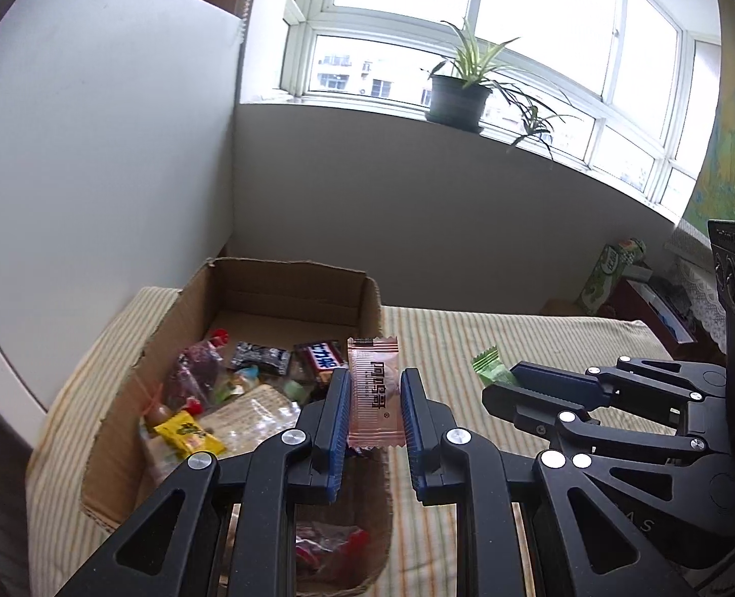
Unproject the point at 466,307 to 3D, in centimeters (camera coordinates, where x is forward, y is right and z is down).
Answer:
(88.7, 29.0, 2.6)

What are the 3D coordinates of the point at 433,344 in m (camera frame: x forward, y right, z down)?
(0.312, 0.067, 0.047)

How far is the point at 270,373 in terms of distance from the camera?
0.798 feet

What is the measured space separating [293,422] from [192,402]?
6.8 centimetres

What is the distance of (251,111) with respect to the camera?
53.8 centimetres

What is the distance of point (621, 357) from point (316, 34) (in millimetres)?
1443

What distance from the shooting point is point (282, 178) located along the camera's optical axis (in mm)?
636

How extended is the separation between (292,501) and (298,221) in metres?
0.688

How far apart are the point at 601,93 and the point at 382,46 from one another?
1.224 meters

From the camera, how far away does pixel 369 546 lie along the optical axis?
125 mm

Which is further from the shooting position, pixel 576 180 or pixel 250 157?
pixel 576 180

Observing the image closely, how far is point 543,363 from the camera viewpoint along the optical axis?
31.0 cm

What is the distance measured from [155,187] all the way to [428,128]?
535 mm

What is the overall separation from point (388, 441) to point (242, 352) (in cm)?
18.3

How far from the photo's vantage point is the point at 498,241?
762mm

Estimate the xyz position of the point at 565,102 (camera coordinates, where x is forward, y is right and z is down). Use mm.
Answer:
(1126, 1010, -1011)

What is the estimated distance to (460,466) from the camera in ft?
0.229

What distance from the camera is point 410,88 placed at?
1.154 metres

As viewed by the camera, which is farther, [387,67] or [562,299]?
[387,67]

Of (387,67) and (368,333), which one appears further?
(387,67)

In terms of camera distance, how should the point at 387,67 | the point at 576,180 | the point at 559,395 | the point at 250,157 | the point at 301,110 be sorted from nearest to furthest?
the point at 559,395 → the point at 301,110 → the point at 250,157 → the point at 576,180 → the point at 387,67

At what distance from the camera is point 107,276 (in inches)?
9.92

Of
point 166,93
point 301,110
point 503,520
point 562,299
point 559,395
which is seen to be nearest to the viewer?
point 503,520
